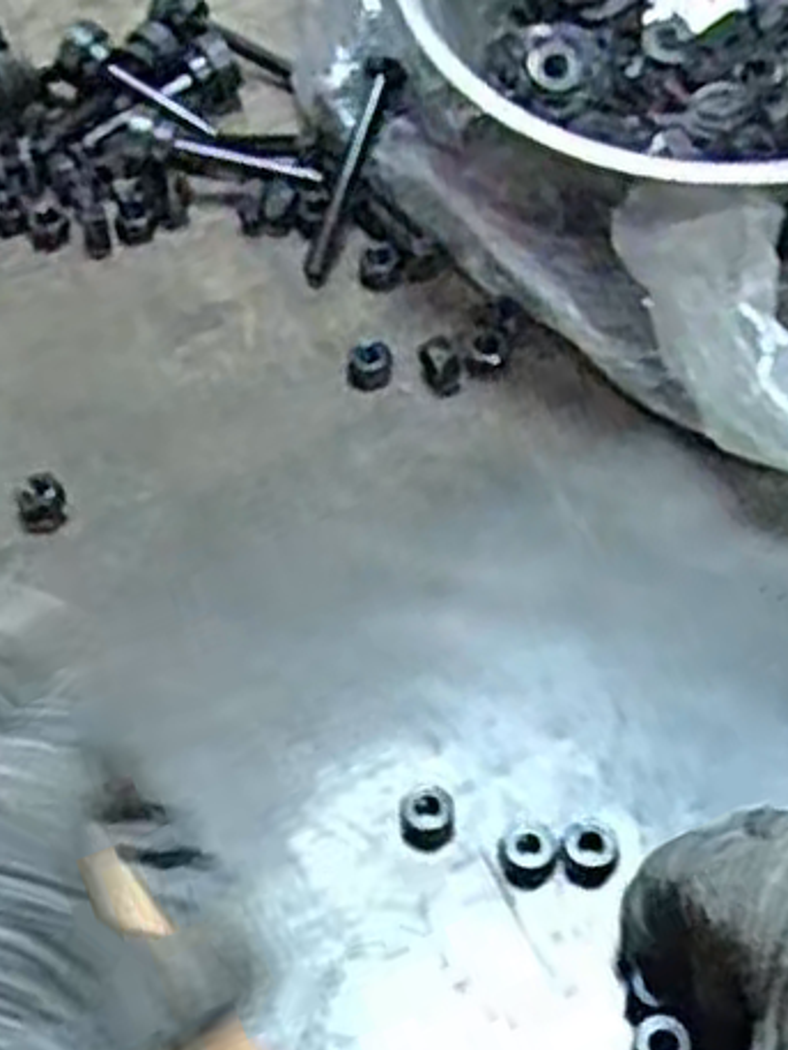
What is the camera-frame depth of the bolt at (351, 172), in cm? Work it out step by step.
Edges: (388, 58), (316, 288)
Real span across the line of sight ≈ 9.4 cm
Span in pixels = √((388 - 316)² + (288 - 58)²) = 241 px
Focal length ≈ 1520 px
Distance from the camera = focal length × real span / span in pixels = 1520 × 9.4 / 241 = 59.3 cm
